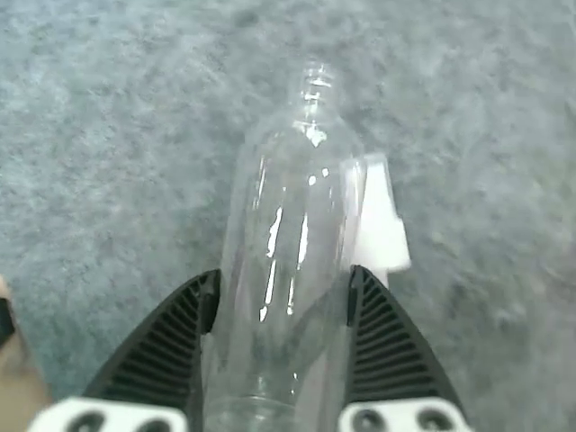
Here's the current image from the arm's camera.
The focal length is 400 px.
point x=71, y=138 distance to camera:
16.2 cm
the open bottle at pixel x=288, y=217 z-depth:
14.6 cm
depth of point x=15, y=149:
15.9 cm
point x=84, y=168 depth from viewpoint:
16.1 cm
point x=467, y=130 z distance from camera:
17.8 cm
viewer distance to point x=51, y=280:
15.5 cm
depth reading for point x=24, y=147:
16.0 cm
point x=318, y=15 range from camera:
17.9 cm
